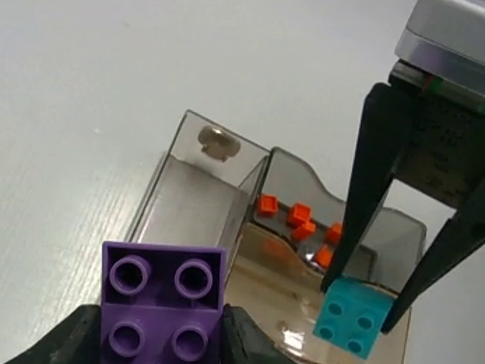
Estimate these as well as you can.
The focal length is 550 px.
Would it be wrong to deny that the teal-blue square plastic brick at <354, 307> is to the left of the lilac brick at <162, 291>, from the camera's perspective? No.
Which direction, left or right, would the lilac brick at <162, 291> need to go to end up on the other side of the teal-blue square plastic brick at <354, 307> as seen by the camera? Right.
